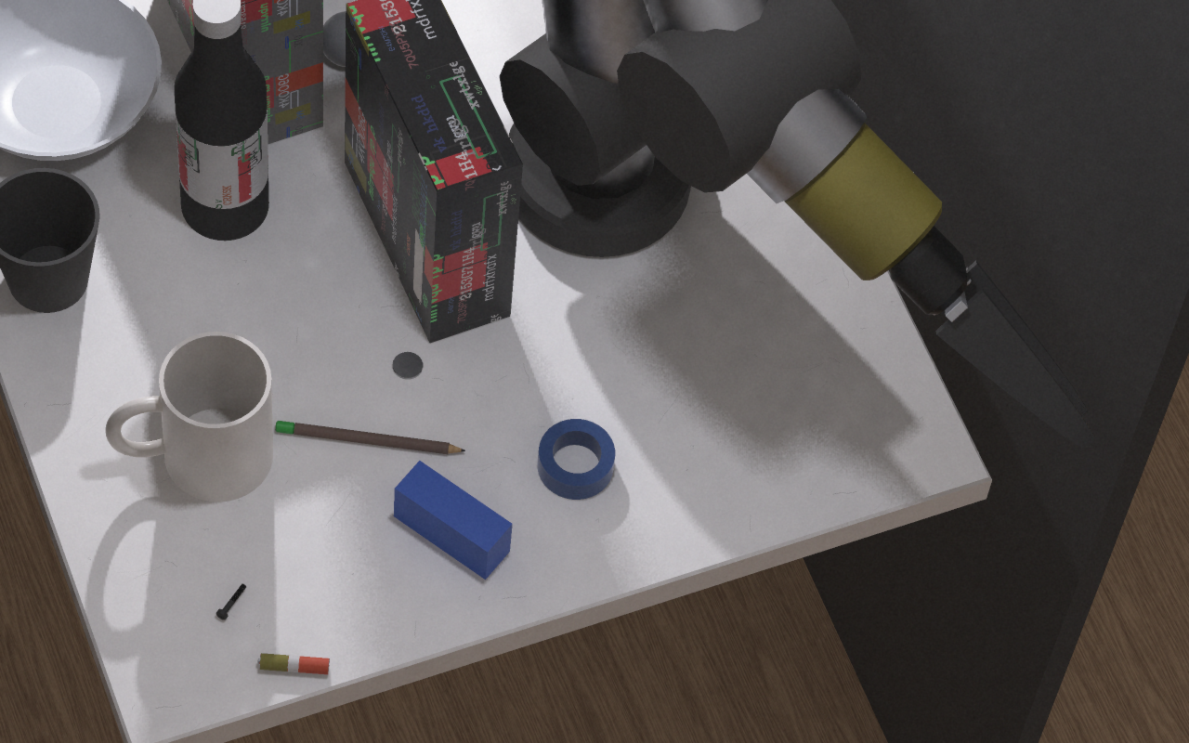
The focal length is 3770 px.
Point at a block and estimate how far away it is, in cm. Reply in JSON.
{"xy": [452, 519], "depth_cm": 241.7}
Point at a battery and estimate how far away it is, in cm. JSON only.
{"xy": [293, 663], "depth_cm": 239.0}
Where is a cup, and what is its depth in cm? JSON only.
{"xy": [46, 238], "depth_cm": 253.7}
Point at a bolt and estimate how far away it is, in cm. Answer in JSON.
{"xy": [230, 603], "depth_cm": 241.3}
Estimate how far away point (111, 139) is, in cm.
253.9
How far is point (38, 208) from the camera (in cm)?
251.3
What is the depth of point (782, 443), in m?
2.505
